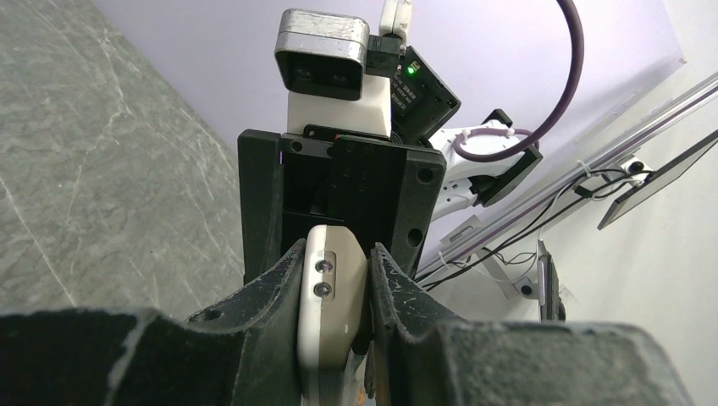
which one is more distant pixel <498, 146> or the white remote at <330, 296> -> pixel <498, 146>
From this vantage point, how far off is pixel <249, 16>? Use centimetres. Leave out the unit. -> 70.3
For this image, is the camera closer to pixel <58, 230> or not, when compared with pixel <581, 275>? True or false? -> true
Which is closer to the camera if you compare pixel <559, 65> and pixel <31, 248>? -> pixel <31, 248>
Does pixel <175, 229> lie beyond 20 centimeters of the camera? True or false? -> true
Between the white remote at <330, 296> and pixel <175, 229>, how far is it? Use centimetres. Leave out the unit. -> 44.6
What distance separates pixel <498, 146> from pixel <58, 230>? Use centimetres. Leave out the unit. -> 48.4
